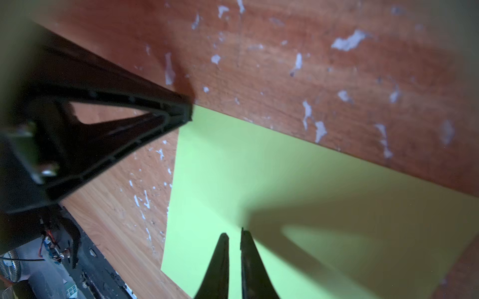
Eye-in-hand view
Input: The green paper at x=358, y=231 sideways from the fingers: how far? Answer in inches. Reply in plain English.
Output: The sideways correction needed to align the end effector with the green paper at x=358, y=231 is 2.3 inches to the right.
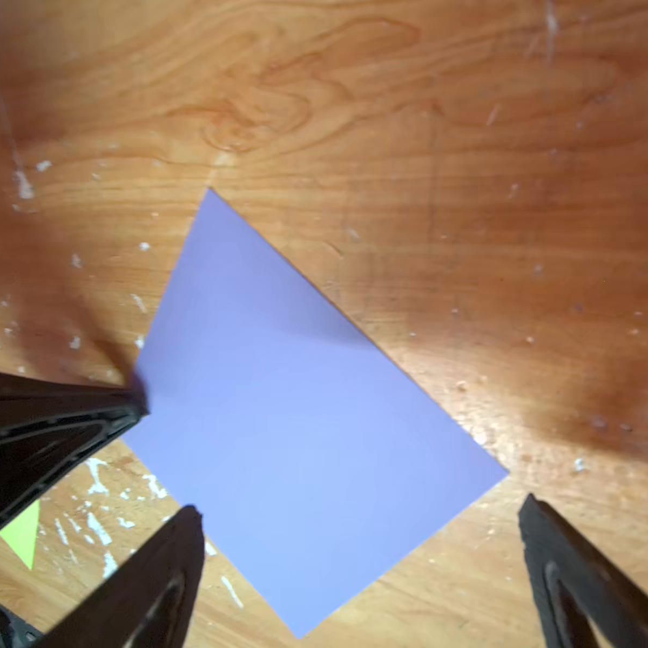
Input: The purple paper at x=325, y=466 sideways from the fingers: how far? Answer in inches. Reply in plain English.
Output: The sideways correction needed to align the end effector with the purple paper at x=325, y=466 is 0.6 inches to the left.
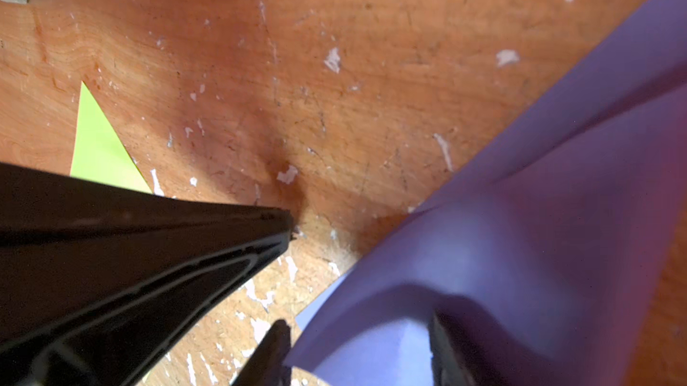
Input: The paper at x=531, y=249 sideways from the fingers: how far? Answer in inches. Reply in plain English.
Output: The sideways correction needed to align the end effector with the paper at x=531, y=249 is 1.6 inches to the right.
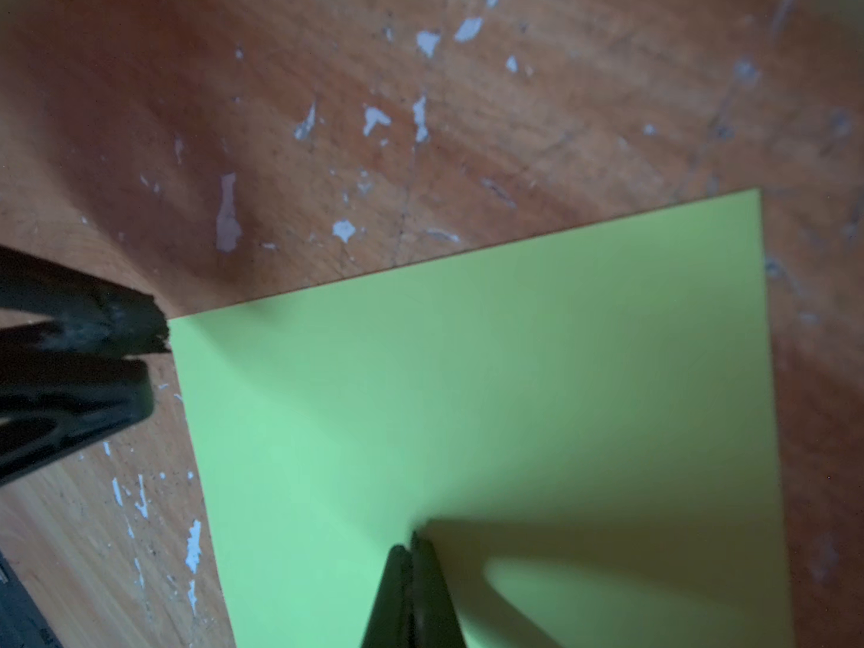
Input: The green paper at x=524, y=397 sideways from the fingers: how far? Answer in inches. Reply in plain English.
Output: The sideways correction needed to align the end effector with the green paper at x=524, y=397 is 0.9 inches to the right.
